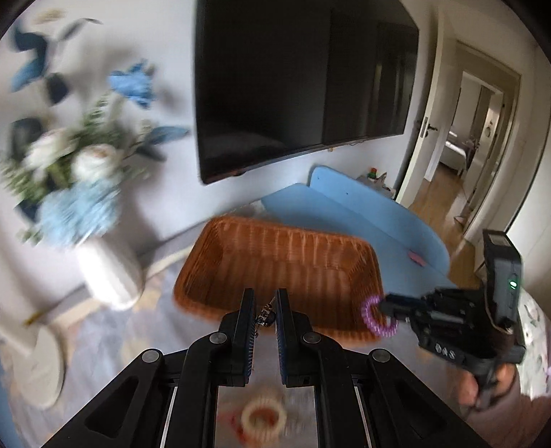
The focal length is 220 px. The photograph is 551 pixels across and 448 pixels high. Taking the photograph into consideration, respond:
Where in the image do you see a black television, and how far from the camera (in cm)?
[300, 73], 30.2 cm

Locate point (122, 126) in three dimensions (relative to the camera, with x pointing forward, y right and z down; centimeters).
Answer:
(24.1, -21.8, -14.5)

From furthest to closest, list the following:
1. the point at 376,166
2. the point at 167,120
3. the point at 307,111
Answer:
the point at 376,166, the point at 307,111, the point at 167,120

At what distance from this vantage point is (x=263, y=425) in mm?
183

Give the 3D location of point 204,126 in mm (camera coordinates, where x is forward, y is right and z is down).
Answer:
(251, -88, -124)

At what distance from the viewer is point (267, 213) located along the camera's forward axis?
49.2 cm

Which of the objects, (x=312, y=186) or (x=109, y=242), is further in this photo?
(x=312, y=186)

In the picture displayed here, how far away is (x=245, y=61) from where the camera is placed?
23.1 cm

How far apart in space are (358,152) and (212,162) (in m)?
0.739

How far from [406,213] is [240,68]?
44.7cm

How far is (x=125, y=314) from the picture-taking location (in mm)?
276

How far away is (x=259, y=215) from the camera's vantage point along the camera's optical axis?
484 millimetres

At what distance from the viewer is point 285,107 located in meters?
0.323

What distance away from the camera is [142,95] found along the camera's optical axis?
0.172 metres

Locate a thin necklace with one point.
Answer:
[266, 314]

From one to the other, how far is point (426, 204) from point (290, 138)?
8.768 ft

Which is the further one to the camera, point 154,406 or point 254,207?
point 254,207

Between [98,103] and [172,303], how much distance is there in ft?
1.035

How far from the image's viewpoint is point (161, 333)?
26.9 cm
